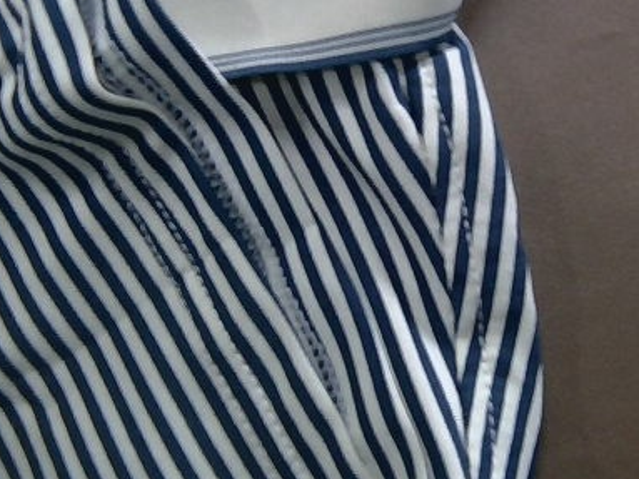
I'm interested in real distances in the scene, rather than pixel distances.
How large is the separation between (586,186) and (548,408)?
4.8cm

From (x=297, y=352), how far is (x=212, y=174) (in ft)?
0.14

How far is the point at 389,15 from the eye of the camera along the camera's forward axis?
0.513 feet

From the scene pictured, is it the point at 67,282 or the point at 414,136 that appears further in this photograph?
the point at 67,282

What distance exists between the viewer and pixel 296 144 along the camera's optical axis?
168 mm

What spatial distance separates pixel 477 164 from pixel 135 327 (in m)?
0.08

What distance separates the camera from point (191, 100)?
16.8 cm

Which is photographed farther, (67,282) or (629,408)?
(67,282)

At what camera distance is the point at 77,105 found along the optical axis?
6.63 inches

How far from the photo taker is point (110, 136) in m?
0.17

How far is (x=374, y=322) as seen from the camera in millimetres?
159

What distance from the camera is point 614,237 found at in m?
0.16

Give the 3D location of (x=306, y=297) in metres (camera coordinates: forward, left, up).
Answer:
(0.165, 0.003, -0.012)

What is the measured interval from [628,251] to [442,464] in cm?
5.9

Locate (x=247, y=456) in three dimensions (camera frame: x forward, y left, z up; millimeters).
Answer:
(166, 15, -47)

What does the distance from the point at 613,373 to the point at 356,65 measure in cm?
8.3

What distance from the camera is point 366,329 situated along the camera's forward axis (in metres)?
0.16

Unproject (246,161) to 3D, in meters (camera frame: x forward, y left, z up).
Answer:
(0.168, 0.016, 0.017)

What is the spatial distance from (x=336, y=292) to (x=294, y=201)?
0.071ft

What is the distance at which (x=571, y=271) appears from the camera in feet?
0.52
